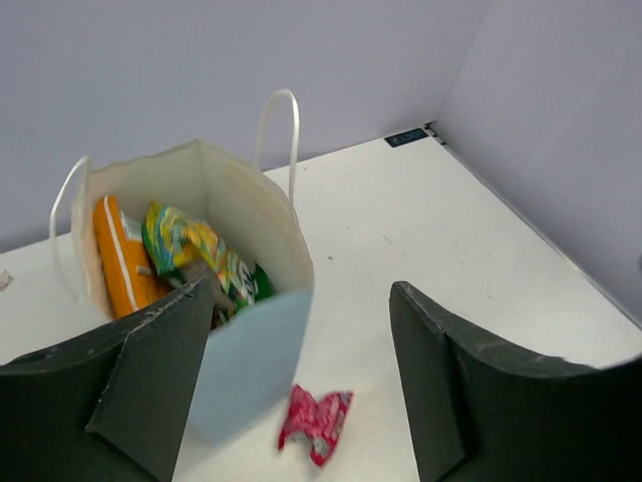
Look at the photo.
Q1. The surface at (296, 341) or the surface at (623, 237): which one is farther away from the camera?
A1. surface at (623, 237)

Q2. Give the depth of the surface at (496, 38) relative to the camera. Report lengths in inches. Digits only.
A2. 28.7

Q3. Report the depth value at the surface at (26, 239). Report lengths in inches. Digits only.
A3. 22.9

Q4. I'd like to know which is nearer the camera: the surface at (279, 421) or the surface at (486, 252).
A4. surface at (279, 421)

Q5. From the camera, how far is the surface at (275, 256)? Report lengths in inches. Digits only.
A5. 15.8

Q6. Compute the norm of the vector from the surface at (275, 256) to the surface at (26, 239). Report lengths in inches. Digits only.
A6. 17.0

